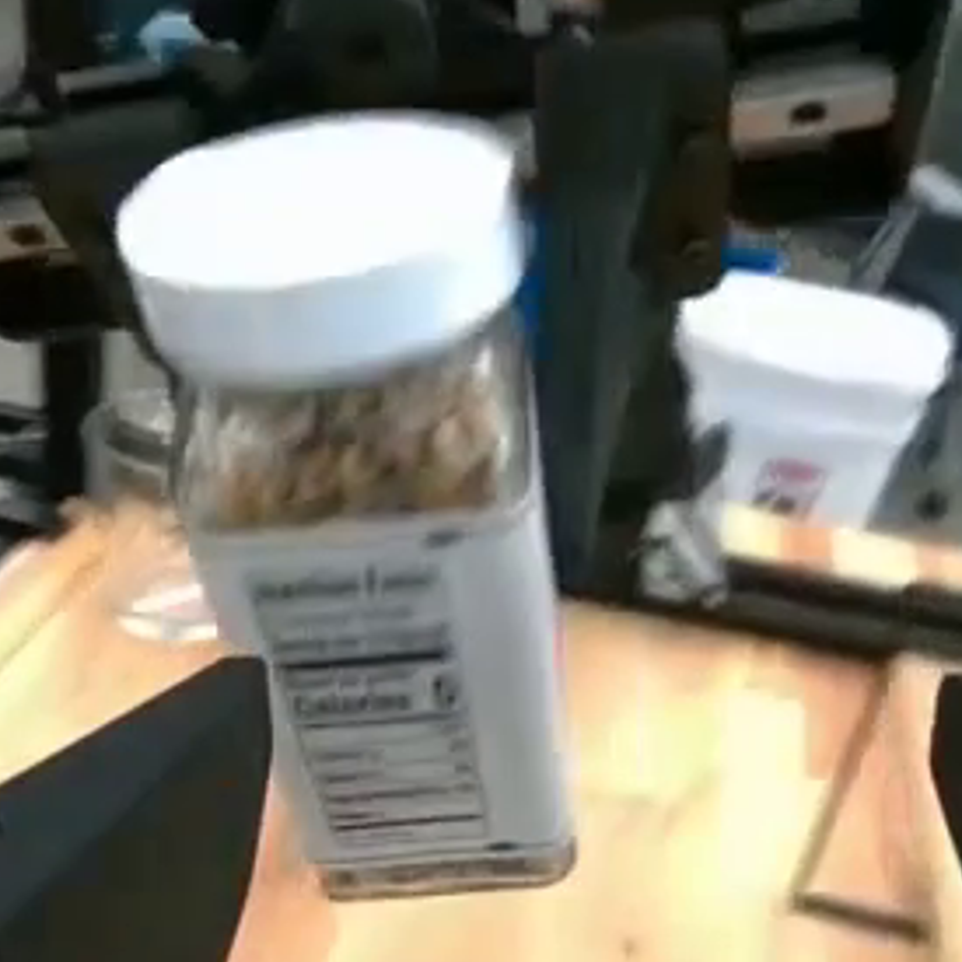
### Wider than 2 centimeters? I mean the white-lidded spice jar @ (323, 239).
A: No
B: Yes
B: Yes

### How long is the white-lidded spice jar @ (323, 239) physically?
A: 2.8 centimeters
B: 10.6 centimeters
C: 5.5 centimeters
B: 10.6 centimeters

